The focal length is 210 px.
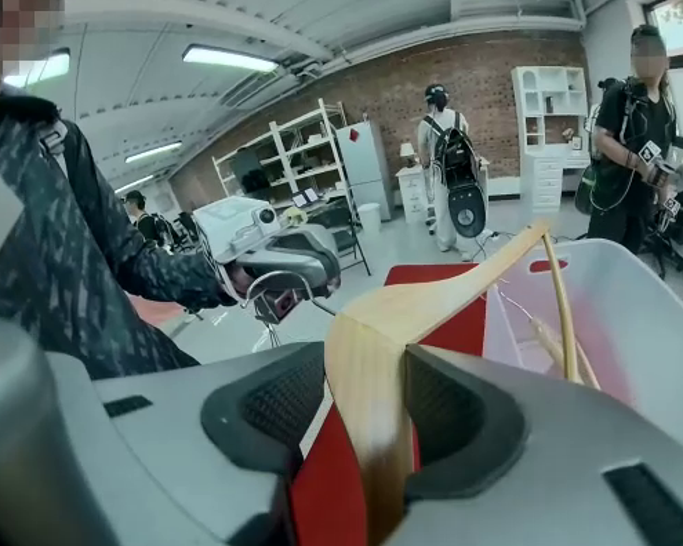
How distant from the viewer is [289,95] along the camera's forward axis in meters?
3.527

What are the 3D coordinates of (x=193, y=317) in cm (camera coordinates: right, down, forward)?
(-222.1, 71.9, 287.9)

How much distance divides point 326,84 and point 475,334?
15.265 feet

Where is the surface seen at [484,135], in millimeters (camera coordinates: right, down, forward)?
(2372, -2251, 2534)

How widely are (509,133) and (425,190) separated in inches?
76.60

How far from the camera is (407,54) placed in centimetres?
223.4

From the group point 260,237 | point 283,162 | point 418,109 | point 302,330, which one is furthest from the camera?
point 283,162

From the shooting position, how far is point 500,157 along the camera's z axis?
262.0 centimetres

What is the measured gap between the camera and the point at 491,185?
2.968 metres

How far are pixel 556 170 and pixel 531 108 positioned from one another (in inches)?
41.53

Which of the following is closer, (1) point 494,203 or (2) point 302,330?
(2) point 302,330

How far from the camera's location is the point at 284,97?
3.533m

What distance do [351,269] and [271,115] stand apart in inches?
165.14

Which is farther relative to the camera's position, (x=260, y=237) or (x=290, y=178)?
(x=290, y=178)

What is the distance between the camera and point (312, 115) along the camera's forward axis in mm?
2933

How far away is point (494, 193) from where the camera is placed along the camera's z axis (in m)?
3.026

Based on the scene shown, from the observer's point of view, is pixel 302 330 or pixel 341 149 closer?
pixel 302 330

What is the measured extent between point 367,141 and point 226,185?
432.8cm

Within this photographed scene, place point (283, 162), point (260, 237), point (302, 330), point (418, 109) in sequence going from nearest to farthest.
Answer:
point (260, 237), point (302, 330), point (418, 109), point (283, 162)

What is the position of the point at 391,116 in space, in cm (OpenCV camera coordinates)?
(83.5, -277.2, 301.9)

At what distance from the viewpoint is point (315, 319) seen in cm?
214.6

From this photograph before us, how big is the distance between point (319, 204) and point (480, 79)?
131.29 inches

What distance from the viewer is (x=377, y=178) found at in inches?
125.47
